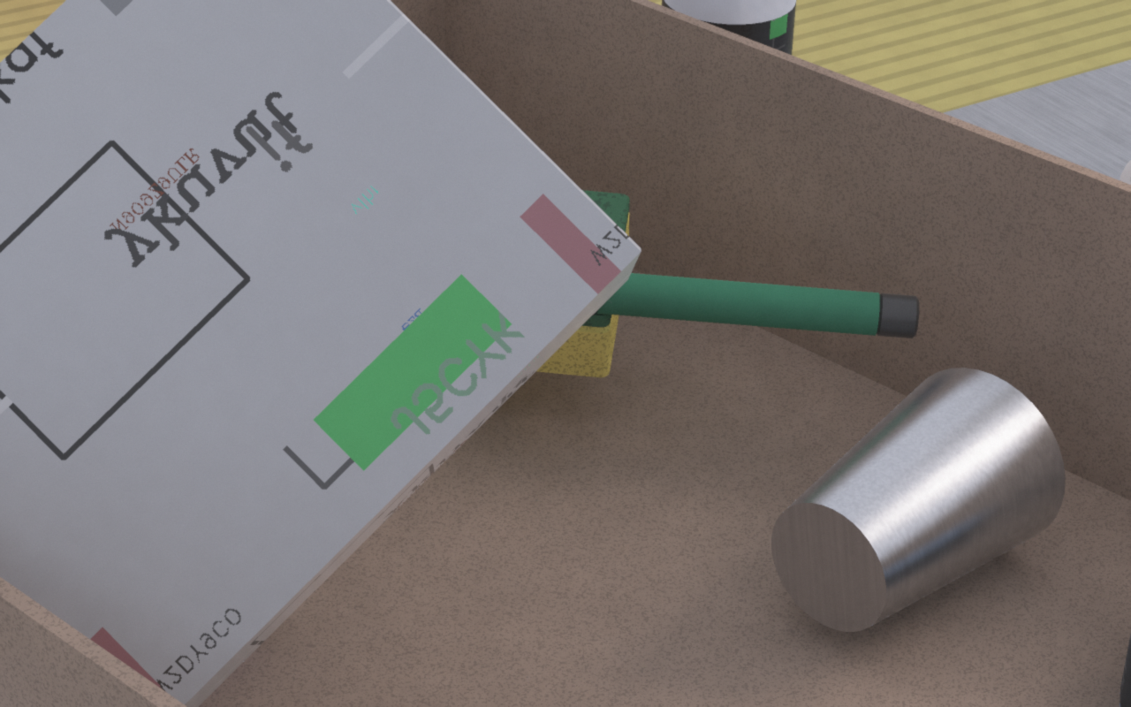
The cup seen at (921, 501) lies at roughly 768 millimetres from the camera.
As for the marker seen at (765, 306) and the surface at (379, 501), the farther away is the marker seen at (765, 306).
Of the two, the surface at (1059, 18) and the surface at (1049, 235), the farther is the surface at (1059, 18).
